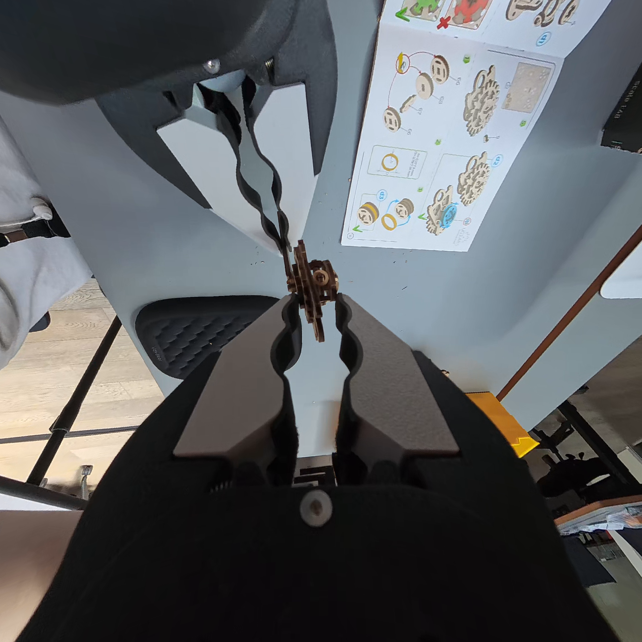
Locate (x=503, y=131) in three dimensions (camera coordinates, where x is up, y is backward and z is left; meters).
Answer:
(0.155, -0.221, -0.150)

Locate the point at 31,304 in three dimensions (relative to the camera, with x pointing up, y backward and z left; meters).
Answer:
(0.018, -0.293, 0.315)

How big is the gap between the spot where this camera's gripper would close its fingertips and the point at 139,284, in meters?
0.22

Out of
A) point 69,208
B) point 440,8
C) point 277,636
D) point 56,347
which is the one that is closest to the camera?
point 277,636

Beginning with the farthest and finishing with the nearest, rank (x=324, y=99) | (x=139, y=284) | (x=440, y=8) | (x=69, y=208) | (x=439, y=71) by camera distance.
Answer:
(x=139, y=284) → (x=69, y=208) → (x=439, y=71) → (x=440, y=8) → (x=324, y=99)

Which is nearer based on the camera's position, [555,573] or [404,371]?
[555,573]

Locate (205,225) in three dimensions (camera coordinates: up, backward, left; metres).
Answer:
(0.087, -0.245, 0.105)

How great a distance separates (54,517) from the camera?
0.835 feet

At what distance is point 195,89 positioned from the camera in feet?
0.38

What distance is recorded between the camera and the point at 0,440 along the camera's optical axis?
1628mm

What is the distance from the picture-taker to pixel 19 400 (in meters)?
1.42

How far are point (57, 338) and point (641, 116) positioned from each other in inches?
68.50

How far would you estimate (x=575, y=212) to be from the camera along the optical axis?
28.0 centimetres

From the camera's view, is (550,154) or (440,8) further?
(550,154)

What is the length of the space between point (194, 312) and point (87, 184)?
0.13 metres

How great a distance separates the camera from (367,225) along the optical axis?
263 mm

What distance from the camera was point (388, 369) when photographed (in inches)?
3.42

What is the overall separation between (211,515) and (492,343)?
1.498 ft

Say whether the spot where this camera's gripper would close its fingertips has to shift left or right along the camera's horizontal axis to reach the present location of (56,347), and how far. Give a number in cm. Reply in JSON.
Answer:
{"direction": "left", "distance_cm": 120.4}

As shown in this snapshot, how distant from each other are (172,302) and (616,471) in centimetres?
266.4

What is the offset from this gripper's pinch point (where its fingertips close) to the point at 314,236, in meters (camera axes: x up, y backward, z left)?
(0.069, -0.111, 0.005)

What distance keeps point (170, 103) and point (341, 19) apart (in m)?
0.15

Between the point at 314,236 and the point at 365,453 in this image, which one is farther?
the point at 314,236

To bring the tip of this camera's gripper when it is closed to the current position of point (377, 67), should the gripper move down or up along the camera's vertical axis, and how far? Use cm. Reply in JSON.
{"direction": "up", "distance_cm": 16.0}

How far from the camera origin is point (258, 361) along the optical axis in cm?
9.0

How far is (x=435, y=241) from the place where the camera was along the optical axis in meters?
0.28

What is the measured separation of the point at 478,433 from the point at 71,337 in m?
1.61
